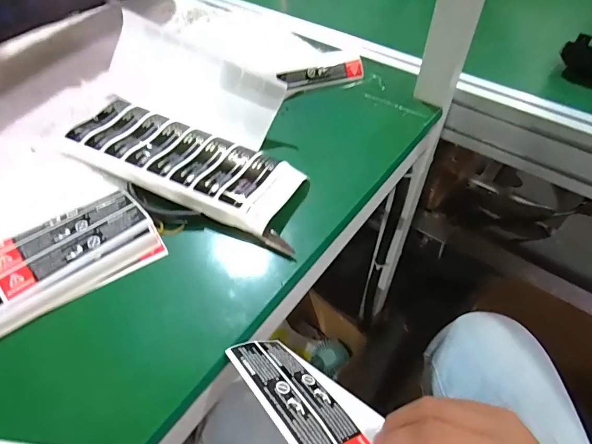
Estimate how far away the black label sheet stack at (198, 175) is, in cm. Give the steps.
Edge pixels: (73, 126), (283, 207)
Physical size: about 23.2 cm
Size in the image = sqrt((283 - 73)^2 + (207 - 126)^2) = 225 px
Focal length: about 400 px
Distance from the camera = focal length * physical size / size in the image = 400 * 23.2 / 225 = 41.2 cm
